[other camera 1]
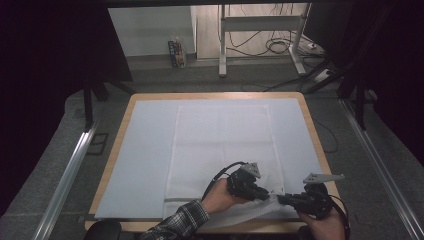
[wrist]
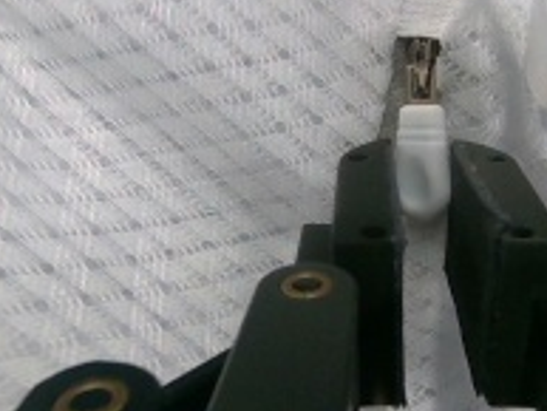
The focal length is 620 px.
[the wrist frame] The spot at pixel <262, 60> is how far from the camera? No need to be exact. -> 5 in
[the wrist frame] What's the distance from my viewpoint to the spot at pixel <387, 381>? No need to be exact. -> 3 in
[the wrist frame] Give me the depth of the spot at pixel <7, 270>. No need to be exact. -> 5 in
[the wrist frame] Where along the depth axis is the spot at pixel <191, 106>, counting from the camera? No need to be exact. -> 6 in
